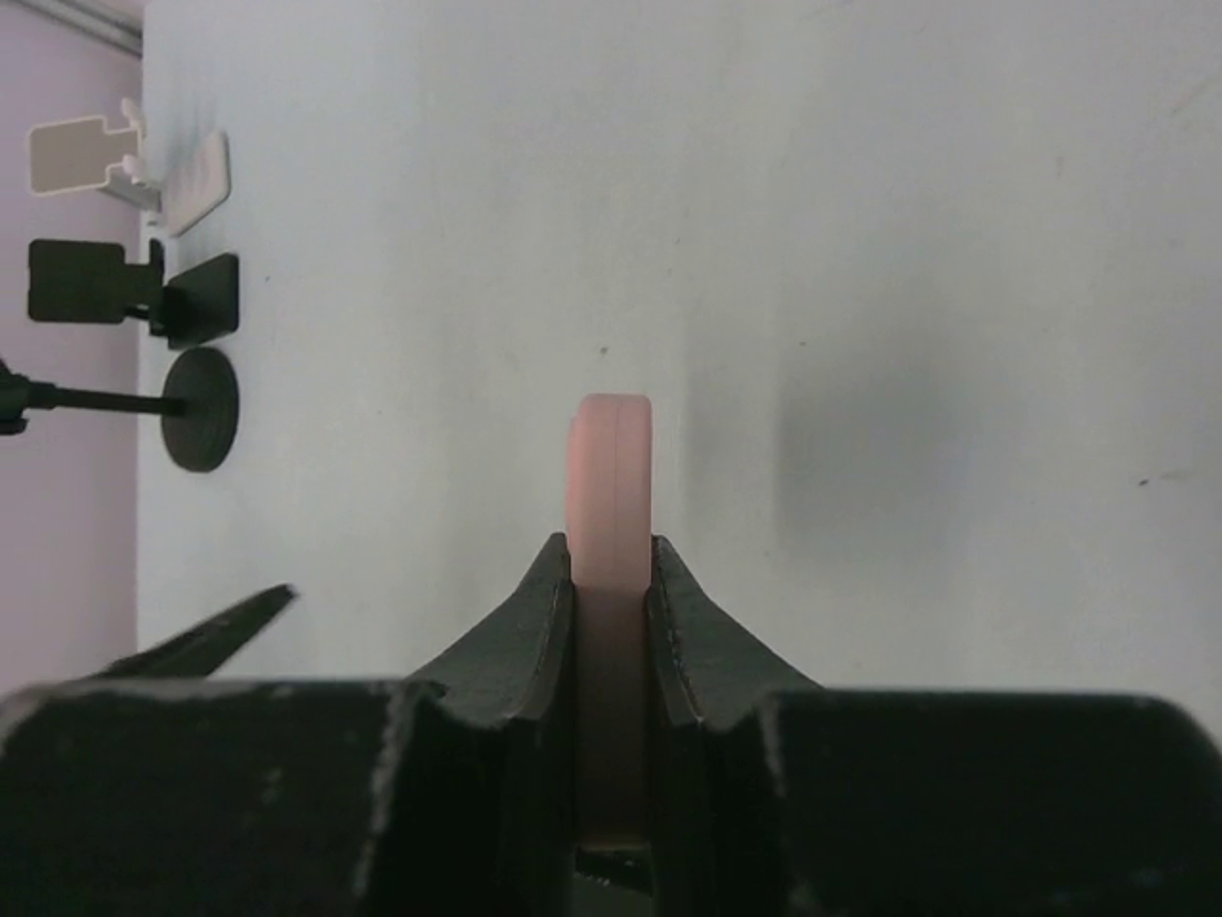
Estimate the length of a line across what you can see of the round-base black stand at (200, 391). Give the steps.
True span ≈ 10.9 cm
Opposite edges: (200, 348), (200, 470)
Span in pixels = 470 - 348 = 122 px
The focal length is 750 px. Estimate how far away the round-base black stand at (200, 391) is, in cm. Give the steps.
Distance = focal length × true span / span in pixels = 750 × 10.9 / 122 = 67.0 cm
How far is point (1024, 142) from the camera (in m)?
0.30
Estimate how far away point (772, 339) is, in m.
0.36
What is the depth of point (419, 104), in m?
0.51
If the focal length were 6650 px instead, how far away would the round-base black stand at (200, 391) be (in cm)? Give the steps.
Distance = focal length × true span / span in pixels = 6650 × 10.9 / 122 = 594.1 cm
